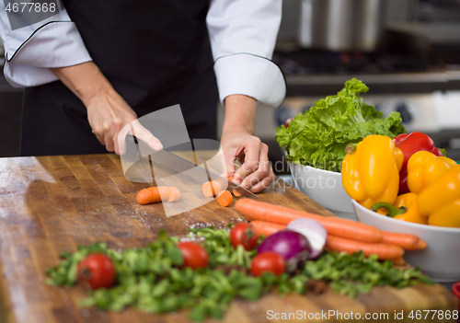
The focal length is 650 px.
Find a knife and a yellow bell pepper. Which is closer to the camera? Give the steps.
Knife: pixel (197, 168), depth ≈ 99.5 cm
Yellow bell pepper: pixel (373, 170), depth ≈ 77.7 cm
Depths: 77.7 < 99.5
Closer to the camera: yellow bell pepper
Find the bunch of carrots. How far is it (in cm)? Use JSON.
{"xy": [336, 230], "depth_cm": 76.0}
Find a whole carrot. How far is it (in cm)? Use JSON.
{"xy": [292, 213], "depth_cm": 78.4}
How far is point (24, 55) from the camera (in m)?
1.02
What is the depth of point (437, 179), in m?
0.75
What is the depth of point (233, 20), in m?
1.13
